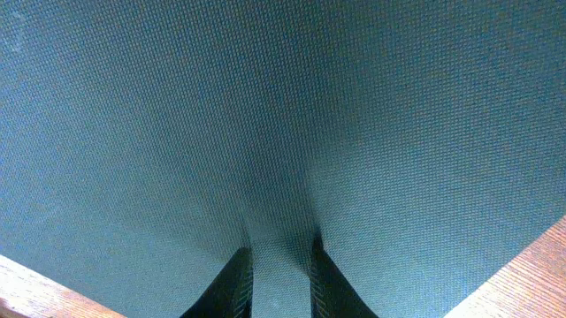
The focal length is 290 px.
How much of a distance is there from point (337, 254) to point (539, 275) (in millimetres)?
183

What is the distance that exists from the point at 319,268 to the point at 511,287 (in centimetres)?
19.5

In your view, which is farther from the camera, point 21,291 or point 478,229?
point 21,291

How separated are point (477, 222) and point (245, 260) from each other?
0.234 ft

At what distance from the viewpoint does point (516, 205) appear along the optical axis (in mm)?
84

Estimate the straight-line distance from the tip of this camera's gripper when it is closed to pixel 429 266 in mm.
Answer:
50

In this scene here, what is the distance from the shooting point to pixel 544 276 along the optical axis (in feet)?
0.615

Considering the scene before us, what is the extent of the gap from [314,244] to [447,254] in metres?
0.043

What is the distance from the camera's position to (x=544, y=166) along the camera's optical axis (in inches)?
3.13

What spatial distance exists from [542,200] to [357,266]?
58 mm

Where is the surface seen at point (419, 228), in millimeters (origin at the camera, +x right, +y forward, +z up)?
(44, 90, -22)

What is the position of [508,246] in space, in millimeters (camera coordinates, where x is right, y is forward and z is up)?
(72, 90, -28)

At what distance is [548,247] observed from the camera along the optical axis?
18.1 cm

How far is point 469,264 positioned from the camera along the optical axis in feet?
0.306

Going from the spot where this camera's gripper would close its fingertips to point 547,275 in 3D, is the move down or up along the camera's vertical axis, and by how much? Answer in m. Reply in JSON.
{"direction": "down", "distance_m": 0.042}

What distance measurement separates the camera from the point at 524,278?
0.189m

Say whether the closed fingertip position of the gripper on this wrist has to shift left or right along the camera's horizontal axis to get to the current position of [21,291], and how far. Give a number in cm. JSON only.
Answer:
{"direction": "left", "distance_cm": 20.4}

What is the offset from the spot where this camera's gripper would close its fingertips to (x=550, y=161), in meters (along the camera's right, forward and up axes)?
(0.075, -0.016, 0.034)

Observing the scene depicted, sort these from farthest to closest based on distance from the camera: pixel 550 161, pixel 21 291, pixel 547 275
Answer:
pixel 21 291 > pixel 547 275 > pixel 550 161

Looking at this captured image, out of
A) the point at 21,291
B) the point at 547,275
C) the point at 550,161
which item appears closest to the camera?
the point at 550,161

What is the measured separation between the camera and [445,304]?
0.100 m

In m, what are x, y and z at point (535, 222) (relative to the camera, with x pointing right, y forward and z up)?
(0.077, 0.086, -0.019)

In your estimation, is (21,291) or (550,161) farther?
(21,291)

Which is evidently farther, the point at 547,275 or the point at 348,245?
the point at 547,275

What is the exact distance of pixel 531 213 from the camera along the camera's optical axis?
8.5cm

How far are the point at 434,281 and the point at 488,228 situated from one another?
25 millimetres

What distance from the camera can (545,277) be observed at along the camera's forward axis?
0.616 ft
